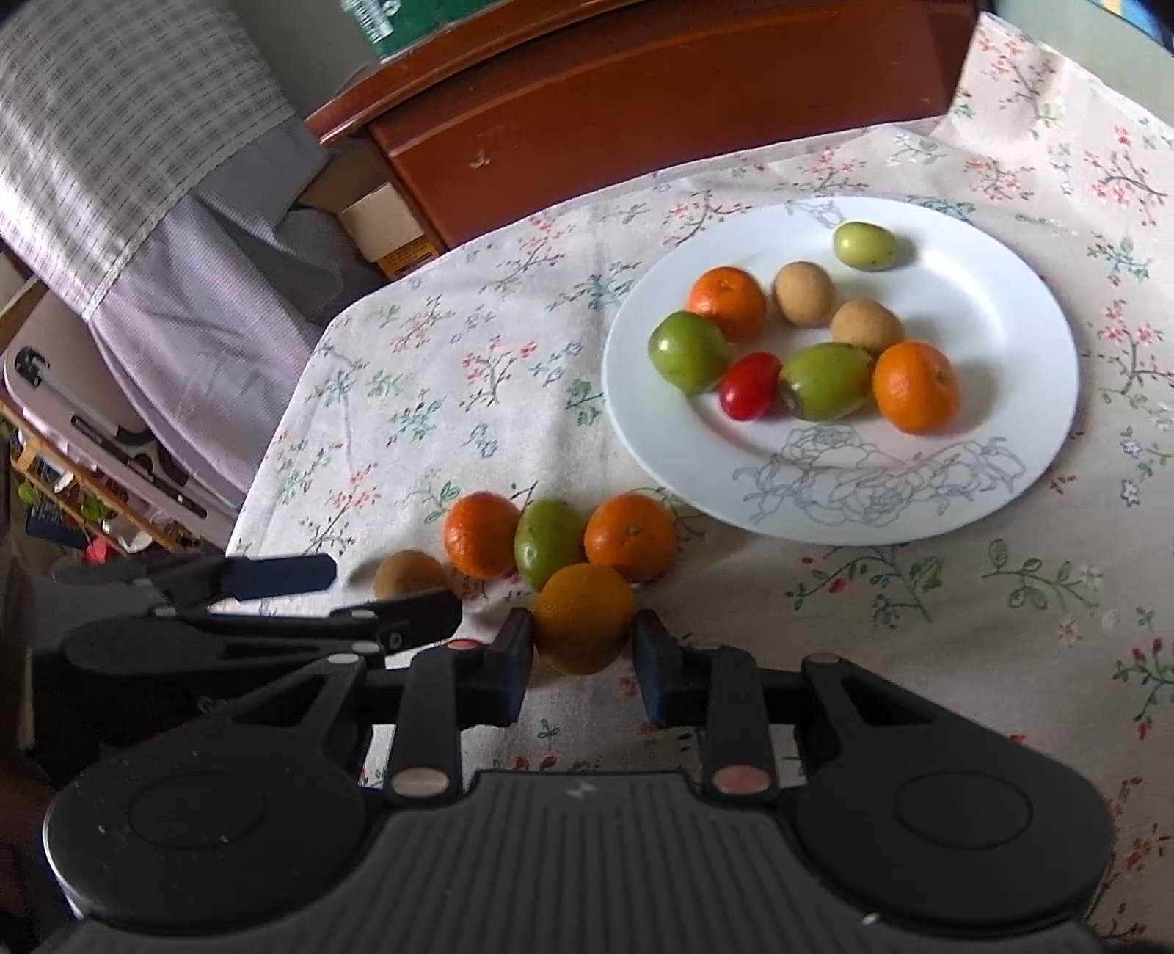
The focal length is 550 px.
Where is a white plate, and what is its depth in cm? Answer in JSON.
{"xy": [1012, 293], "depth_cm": 16.6}
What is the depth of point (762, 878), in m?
0.041
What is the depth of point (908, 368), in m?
0.149
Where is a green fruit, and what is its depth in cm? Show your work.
Location: (547, 541)
Edges: (515, 560), (580, 516)
Size in the image = √((580 − 515)² + (560 − 516)²) = 78 px
True size ≈ 2.7 cm
Distance from the camera = focal length × true size ÷ size in the image = 550 × 2.7 ÷ 78 = 19.0 cm
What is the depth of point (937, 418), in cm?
14.8
